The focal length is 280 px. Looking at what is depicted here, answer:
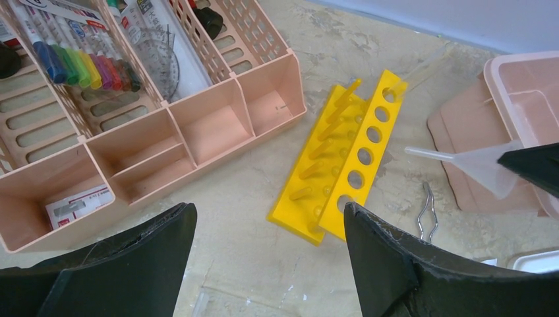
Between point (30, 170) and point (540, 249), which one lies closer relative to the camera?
point (30, 170)

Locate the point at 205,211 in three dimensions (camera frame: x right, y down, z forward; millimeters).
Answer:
(-96, 62, 351)

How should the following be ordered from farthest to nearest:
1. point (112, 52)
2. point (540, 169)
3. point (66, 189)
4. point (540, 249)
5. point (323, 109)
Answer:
point (540, 249)
point (323, 109)
point (112, 52)
point (66, 189)
point (540, 169)

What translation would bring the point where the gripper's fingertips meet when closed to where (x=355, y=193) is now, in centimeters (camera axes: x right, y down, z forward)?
(8.6, 1.0, 16.0)

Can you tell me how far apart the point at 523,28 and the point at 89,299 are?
0.782 metres

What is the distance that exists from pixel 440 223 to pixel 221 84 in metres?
0.380

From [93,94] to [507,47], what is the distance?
0.779 meters

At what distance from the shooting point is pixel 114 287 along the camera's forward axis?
0.250ft

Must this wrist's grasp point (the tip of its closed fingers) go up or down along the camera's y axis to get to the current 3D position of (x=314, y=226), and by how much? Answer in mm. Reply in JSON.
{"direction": "down", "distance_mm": 56}

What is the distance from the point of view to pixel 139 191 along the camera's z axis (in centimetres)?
32.7

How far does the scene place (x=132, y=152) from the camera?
32.9 centimetres

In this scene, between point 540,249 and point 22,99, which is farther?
point 540,249

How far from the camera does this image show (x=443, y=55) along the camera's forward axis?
0.542 metres

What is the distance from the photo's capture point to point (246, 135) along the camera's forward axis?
362 millimetres

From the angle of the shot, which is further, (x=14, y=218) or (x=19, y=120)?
(x=19, y=120)

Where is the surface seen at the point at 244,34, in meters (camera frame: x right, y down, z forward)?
(-0.057, -0.184, 0.411)

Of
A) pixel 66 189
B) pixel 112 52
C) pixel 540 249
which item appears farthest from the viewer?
pixel 540 249

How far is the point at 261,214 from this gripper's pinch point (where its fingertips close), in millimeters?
225

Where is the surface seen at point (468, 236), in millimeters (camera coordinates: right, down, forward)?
(291, 118, 442)

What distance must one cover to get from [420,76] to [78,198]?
550mm

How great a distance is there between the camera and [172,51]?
0.354 m

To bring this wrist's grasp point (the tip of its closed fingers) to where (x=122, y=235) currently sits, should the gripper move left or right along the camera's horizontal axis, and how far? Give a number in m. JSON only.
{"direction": "left", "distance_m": 0.047}

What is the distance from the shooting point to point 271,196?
14.85 inches

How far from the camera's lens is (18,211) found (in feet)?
0.861

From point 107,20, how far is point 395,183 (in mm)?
447

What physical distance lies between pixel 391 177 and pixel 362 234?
1.136 feet

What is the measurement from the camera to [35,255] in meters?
0.293
